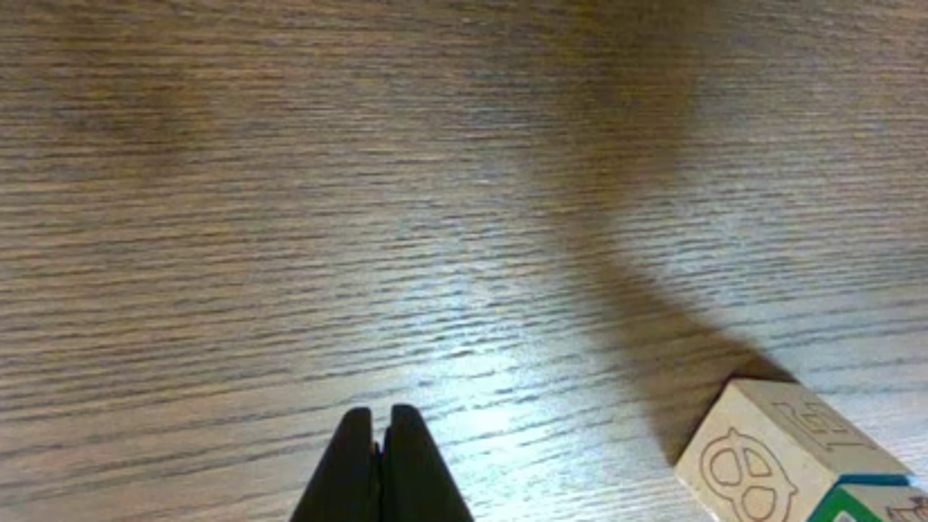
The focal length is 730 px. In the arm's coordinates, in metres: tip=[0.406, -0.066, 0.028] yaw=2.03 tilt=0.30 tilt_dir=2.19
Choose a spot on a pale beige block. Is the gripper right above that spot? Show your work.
Pale beige block: pixel (774, 448)
Going straight down, the gripper lands at: (321, 295)
Offset right in the image ≈ 0.100 m
Offset up in the image ≈ -0.049 m
Image right, in the arm's axes = (cos(yaw), sin(yaw)) = (cos(2.03), sin(2.03)) = (-0.443, 0.896)
Image up, in the arm's axes = (-sin(yaw), cos(yaw)) = (-0.896, -0.443)
Move = offset right × image right + offset up × image up = 0.100 × (-0.443, 0.896) + (-0.049) × (-0.896, -0.443) = (0.000, 0.111) m
New position = tip + move = (0.406, -0.066) + (0.000, 0.111) = (0.406, 0.045) m
Length of the move = √(0.000² + 0.111²) = 0.111 m
Lined up (within 0.02 m)? 0.111 ≥ 0.02, so no
